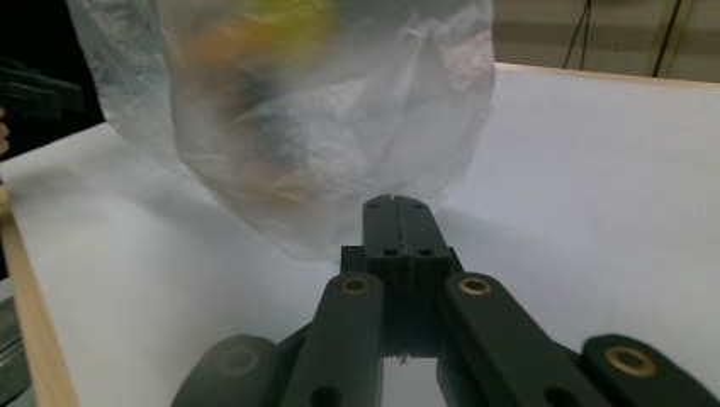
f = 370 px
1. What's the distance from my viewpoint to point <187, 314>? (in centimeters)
Approx. 22.2cm.
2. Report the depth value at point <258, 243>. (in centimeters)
Approx. 26.5cm.
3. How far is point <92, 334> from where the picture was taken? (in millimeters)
Approx. 221mm.
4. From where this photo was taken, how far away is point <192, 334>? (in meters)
Approx. 0.210m.
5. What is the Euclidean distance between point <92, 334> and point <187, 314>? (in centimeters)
Approx. 5.8cm.
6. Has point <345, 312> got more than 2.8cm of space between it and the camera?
Yes.
